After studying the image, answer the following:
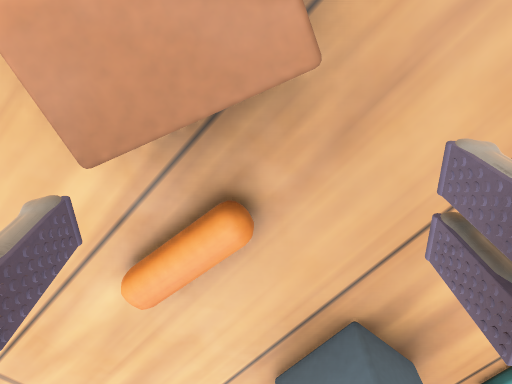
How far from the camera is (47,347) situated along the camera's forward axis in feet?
0.758

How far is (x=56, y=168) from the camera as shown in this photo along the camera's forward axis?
0.585ft

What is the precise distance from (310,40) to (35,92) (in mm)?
79

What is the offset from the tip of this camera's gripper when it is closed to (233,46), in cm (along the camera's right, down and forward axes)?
(-0.6, -4.6, -2.4)

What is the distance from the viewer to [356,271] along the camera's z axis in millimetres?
213

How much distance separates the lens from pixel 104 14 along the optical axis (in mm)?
101

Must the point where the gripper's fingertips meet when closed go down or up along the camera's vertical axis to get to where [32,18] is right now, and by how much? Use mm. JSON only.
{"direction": "up", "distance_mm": 52}

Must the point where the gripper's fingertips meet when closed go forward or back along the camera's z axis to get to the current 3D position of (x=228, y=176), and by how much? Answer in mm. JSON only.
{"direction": "forward", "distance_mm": 53}

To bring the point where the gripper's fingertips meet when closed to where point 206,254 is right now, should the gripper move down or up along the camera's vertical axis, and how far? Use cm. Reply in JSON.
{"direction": "down", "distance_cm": 2.2}

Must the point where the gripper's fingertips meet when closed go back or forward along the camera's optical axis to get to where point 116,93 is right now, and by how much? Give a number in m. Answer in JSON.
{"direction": "back", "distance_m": 0.020}

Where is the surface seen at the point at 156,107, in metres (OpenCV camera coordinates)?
(-0.029, -0.025, 0.113)

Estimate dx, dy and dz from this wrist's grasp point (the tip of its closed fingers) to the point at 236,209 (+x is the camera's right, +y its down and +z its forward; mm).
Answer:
(-9, 2, 45)

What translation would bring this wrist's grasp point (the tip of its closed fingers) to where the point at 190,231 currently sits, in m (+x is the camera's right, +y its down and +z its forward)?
(-0.031, 0.012, 0.050)

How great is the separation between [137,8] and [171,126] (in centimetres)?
3.3

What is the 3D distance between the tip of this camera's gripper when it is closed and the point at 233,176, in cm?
5.6

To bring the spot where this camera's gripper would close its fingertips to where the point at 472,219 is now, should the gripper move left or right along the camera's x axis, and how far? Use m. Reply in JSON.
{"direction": "right", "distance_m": 0.061}

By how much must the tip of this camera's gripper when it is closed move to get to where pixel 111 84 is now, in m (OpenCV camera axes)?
(-0.041, -0.037, -0.021)

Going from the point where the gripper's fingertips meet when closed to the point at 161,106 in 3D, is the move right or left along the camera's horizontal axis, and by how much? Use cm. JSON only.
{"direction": "left", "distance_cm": 2.8}

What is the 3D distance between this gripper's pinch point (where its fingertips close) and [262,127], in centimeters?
5.5

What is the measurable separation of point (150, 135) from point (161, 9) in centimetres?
3.5
